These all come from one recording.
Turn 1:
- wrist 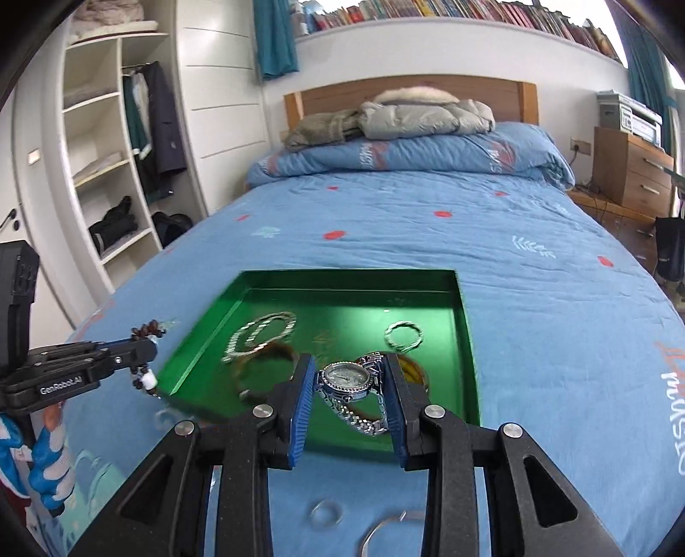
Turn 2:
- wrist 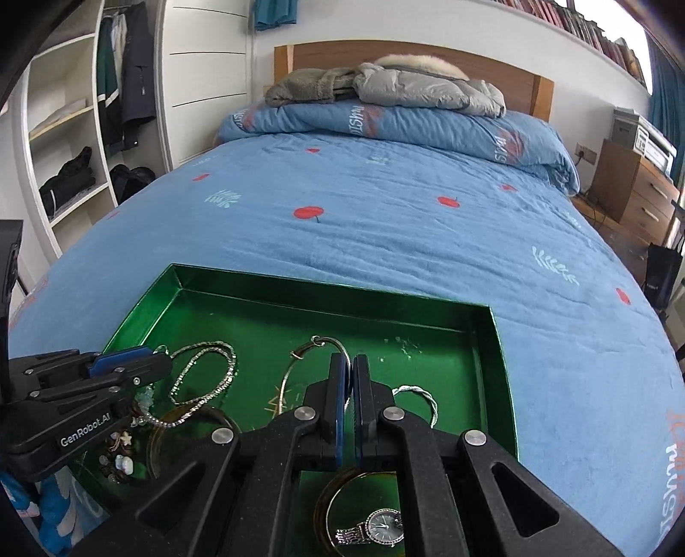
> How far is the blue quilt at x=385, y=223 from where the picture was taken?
35.5 centimetres
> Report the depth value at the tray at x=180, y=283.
23.2 centimetres
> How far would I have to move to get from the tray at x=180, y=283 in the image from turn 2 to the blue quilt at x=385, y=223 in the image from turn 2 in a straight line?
27.0 centimetres
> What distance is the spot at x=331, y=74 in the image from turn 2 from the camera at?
78.9 centimetres
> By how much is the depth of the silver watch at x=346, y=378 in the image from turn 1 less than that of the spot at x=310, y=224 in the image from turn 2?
22.1 centimetres
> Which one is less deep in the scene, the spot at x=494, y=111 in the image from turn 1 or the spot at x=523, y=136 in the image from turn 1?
the spot at x=523, y=136 in the image from turn 1
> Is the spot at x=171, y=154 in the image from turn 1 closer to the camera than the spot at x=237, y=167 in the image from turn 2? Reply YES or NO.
NO
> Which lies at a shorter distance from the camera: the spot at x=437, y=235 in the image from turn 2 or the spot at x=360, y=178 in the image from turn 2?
the spot at x=437, y=235 in the image from turn 2
